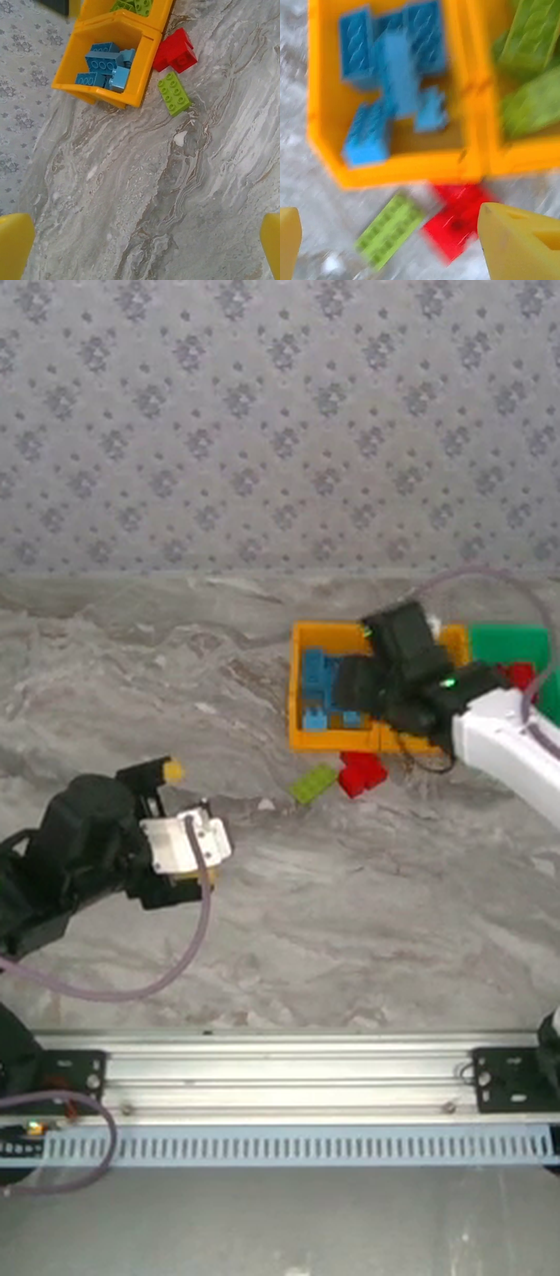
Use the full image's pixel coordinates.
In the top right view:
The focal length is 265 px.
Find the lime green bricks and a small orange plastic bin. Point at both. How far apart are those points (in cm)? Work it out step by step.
Lime green bricks: pixel (537, 90), depth ≈ 19.0 cm
Small orange plastic bin: pixel (321, 90), depth ≈ 20.2 cm
Difference across the image ≈ 15.9 cm
Depth difference = 20.2 - 19.0 = 1.2 cm
Total distance = √(difference across the image² + depth difference²) = √(15.9² + 1.2²) = 15.9 cm
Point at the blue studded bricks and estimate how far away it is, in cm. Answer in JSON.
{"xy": [392, 70], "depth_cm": 19.9}
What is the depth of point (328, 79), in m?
0.214
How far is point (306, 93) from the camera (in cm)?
29.8
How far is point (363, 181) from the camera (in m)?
0.214
